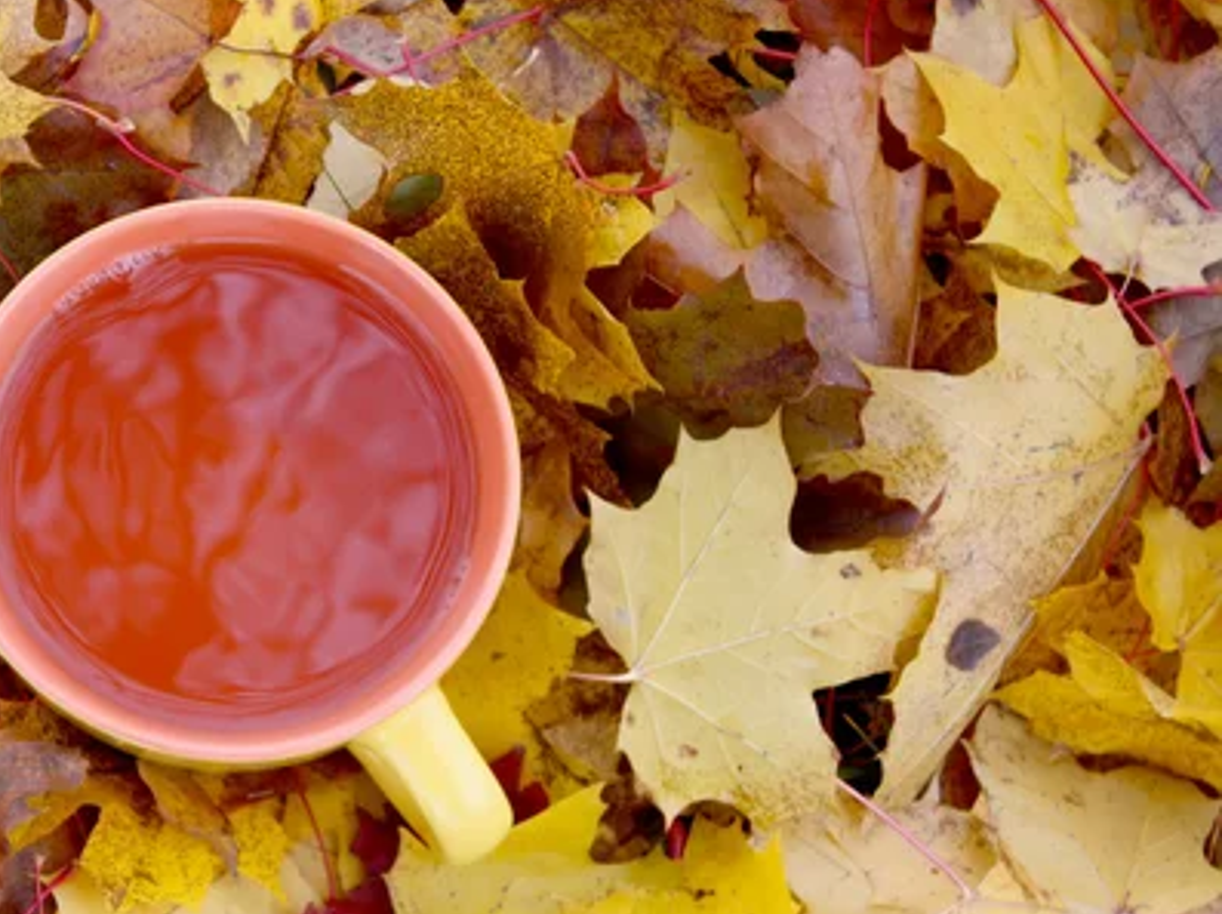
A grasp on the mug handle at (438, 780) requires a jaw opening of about 0.016 metres.
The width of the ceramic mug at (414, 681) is 0.091 metres.
